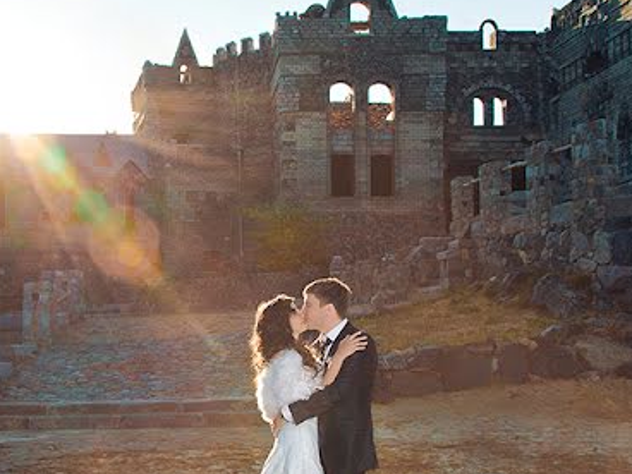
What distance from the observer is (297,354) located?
18.3 ft

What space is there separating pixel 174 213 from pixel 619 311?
27.8 m

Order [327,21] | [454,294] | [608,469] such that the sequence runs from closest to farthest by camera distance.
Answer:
[608,469] < [454,294] < [327,21]

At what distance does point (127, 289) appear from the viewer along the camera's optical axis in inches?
1343

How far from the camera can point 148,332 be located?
74.4 feet

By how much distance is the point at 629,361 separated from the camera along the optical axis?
672 inches

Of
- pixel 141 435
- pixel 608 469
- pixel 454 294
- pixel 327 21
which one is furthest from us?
pixel 327 21

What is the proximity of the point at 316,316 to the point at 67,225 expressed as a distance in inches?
1585

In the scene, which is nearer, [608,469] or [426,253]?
[608,469]

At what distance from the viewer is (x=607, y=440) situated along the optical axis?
42.9 feet

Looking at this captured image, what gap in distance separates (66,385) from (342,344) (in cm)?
1275

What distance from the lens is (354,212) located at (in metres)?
39.4

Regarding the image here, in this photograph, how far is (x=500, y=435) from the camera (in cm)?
1344

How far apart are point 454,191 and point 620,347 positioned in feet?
24.0

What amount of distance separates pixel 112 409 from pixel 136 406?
1.31 feet

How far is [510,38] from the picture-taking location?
43630mm

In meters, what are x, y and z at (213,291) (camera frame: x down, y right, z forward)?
(1.78, -3.36, 31.73)

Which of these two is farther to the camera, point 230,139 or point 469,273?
point 230,139

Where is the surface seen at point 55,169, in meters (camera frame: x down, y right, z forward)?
(-3.36, -12.84, 47.38)

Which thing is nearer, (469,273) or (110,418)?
(110,418)

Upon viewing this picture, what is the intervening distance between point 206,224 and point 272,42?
29.3 feet

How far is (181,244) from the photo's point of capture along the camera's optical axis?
41344 millimetres

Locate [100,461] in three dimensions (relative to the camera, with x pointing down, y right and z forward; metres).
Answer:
(2.77, -2.67, 11.69)
